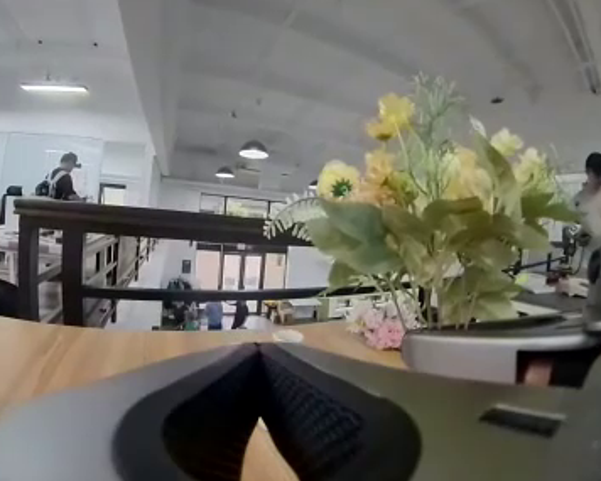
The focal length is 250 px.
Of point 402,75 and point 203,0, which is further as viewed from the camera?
point 402,75

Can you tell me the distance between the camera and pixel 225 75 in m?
3.81

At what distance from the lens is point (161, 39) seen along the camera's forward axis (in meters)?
1.54

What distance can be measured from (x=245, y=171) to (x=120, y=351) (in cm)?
592.3

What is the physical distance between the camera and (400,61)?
11.782ft

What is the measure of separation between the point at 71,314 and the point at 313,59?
4491 millimetres

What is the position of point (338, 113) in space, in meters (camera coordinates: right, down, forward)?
(0.923, -2.780, 5.354)

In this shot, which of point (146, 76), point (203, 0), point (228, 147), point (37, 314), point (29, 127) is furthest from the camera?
point (228, 147)

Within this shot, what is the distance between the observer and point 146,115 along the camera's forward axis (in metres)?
2.70

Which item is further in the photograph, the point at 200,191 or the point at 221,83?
the point at 200,191

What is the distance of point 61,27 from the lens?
1944 mm

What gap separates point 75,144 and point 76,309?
16.704 ft

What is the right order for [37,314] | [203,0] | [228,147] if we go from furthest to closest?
[228,147]
[203,0]
[37,314]

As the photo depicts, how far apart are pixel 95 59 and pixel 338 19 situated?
407.7 cm

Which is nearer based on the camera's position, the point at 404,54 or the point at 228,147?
the point at 404,54

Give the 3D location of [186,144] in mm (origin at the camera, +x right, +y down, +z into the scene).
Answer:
(-2557, -2228, 5177)

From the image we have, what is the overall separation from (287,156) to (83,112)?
488.2cm

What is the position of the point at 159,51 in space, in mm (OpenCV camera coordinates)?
(-1149, -1654, 1632)

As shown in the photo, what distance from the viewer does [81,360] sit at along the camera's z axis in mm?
329

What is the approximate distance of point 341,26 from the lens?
113.43 inches

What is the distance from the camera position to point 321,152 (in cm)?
680.1

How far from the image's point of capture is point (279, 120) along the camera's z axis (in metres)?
5.57

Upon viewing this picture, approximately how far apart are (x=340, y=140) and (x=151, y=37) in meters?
5.80
